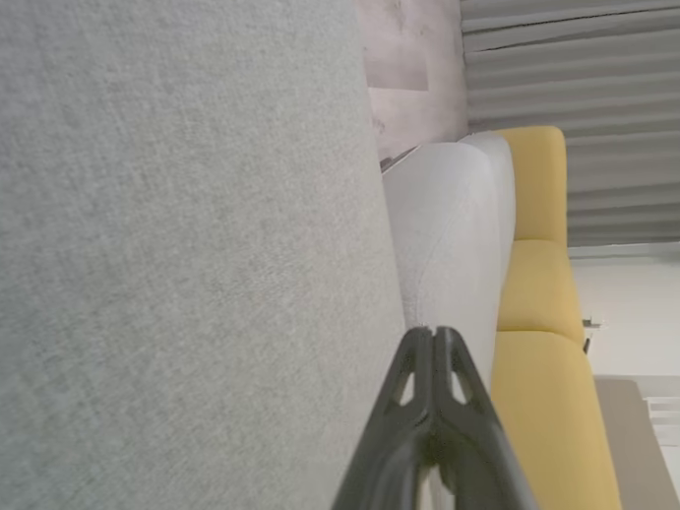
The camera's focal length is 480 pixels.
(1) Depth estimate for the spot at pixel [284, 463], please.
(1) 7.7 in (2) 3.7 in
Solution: (1) 7.7 in
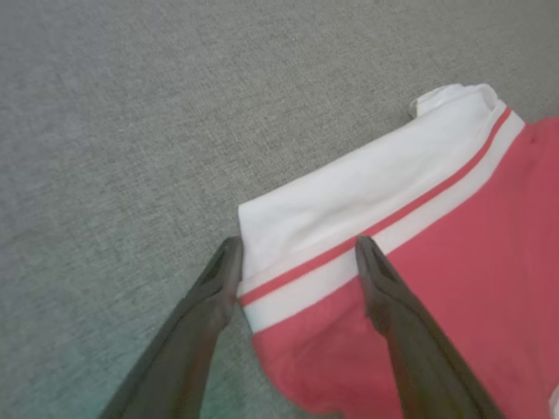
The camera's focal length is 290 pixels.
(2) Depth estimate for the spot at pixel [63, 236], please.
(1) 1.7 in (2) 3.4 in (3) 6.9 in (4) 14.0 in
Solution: (2) 3.4 in
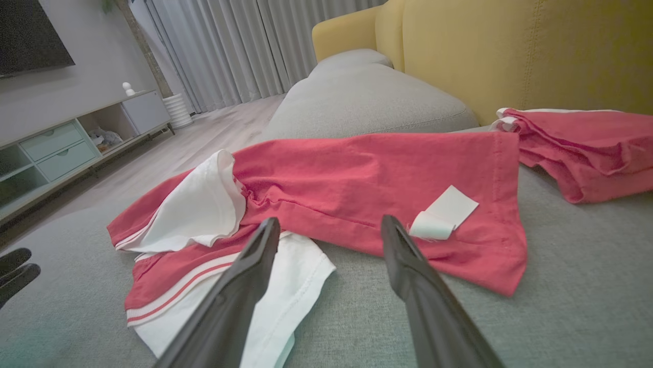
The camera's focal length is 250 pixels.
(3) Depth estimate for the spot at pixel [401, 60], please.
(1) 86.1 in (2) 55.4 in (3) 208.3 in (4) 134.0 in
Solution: (2) 55.4 in
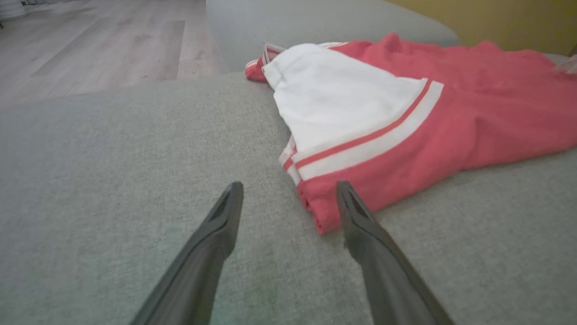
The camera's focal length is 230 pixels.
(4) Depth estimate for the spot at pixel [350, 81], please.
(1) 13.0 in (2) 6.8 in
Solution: (2) 6.8 in
